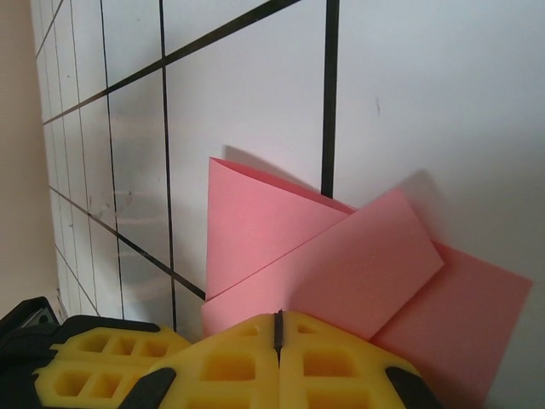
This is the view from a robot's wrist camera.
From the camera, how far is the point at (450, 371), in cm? 6.4 cm
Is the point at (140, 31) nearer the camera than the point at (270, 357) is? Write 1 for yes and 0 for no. 0
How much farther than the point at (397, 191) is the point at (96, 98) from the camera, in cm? 18.6 cm
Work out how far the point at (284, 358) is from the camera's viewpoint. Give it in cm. 6.6 cm
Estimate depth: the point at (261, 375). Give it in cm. 6.1 cm
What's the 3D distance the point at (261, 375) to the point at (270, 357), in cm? 0.6 cm
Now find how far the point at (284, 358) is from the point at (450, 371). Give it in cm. 3.2 cm
